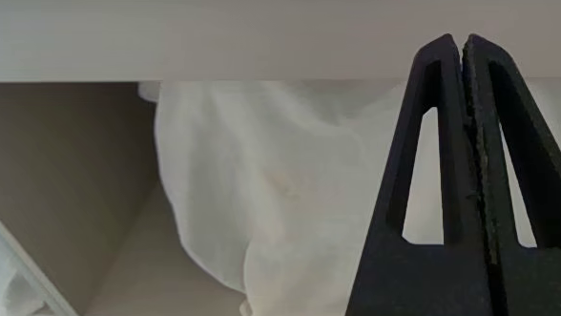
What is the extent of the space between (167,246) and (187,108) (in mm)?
295

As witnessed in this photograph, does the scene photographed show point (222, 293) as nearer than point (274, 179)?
No

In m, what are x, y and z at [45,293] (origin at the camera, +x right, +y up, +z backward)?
(-0.273, -0.158, -0.833)

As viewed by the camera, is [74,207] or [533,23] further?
[74,207]

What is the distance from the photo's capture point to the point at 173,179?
0.738 m

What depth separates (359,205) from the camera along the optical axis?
68.3 cm

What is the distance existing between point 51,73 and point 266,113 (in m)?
0.203

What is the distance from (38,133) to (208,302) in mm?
284

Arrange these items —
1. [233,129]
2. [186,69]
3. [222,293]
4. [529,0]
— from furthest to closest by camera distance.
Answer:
1. [222,293]
2. [233,129]
3. [186,69]
4. [529,0]

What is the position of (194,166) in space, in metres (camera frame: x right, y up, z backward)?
(-0.091, -0.007, -0.718)

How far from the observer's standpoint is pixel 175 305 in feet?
2.764

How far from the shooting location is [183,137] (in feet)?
2.285

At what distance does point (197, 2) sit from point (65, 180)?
45.6 cm

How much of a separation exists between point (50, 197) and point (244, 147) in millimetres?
261

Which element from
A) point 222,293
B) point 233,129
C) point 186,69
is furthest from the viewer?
point 222,293

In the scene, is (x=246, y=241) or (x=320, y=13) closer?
(x=320, y=13)

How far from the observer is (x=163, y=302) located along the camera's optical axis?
2.787 ft

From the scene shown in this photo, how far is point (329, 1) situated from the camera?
1.329 feet

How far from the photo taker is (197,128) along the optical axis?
0.684 metres

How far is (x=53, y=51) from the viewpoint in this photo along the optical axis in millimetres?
512

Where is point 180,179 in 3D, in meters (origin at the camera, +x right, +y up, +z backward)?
(-0.107, -0.021, -0.733)

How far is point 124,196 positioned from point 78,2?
500mm

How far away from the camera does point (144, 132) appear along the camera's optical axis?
3.188 feet
